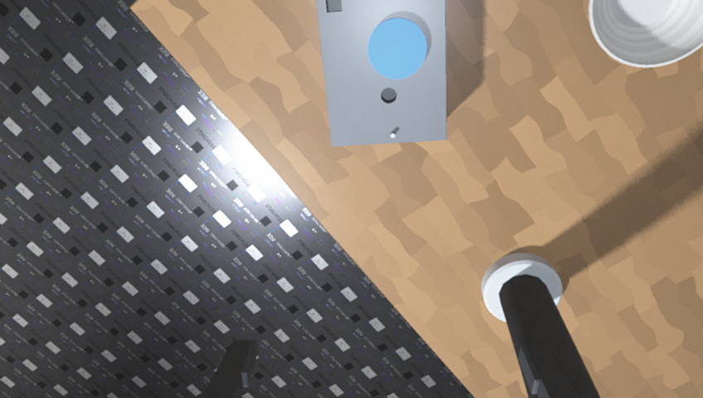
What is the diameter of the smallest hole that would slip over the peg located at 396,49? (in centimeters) 5.1
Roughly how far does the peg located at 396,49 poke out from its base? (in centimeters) 0.7
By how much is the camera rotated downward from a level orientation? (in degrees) 65
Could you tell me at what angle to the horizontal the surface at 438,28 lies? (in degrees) 0
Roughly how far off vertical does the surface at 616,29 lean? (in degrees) 52
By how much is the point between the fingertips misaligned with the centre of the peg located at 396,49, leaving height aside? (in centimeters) 5.0
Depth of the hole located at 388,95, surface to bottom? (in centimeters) 1.5
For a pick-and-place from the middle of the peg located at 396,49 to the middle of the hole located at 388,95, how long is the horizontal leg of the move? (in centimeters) 4.3
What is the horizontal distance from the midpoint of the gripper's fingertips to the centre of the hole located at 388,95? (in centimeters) 0.9
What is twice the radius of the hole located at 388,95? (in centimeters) 1.5
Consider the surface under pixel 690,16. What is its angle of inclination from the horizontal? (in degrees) 44
